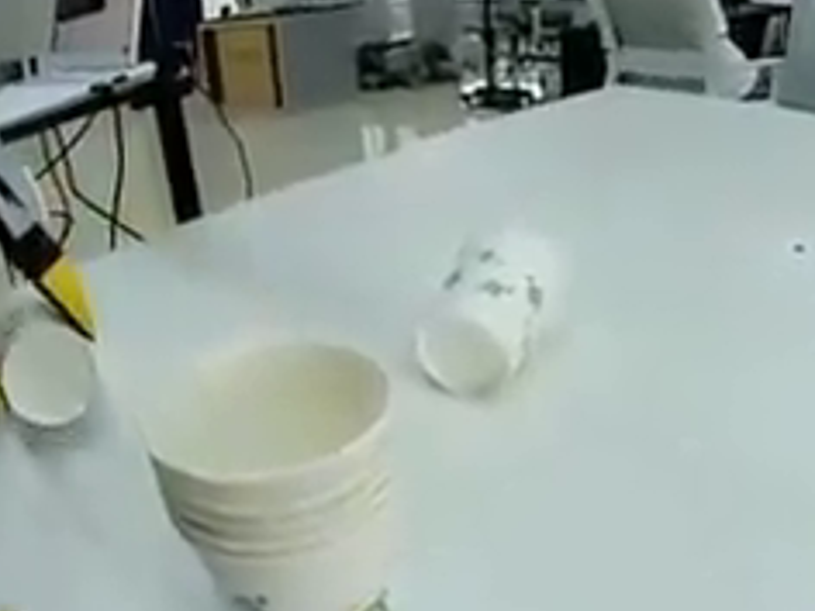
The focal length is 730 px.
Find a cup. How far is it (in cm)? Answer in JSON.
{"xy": [488, 319], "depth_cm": 37.1}
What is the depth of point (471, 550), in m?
0.285
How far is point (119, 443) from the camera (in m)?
0.371
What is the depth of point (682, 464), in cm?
32.0
